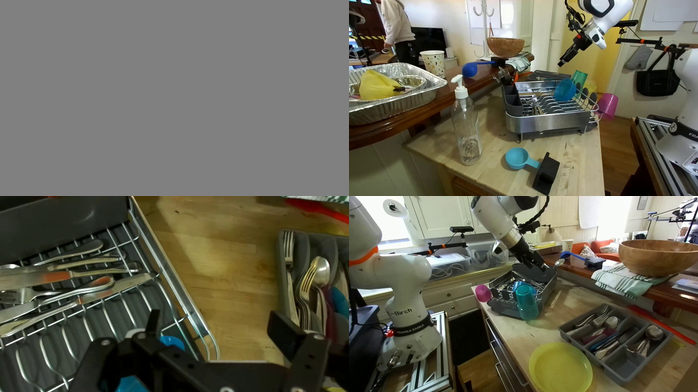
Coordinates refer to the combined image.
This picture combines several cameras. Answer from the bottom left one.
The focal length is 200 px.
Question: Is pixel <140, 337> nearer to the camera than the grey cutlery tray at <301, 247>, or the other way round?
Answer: pixel <140, 337>

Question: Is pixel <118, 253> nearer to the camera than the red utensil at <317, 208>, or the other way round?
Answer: pixel <118, 253>

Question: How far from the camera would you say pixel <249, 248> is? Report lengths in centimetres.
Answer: 44.4 cm

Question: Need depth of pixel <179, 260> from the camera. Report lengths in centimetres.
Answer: 41.9 cm

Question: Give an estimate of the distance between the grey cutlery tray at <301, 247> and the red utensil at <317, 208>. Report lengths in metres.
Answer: 0.164 m

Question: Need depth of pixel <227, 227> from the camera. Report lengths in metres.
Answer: 0.456 m

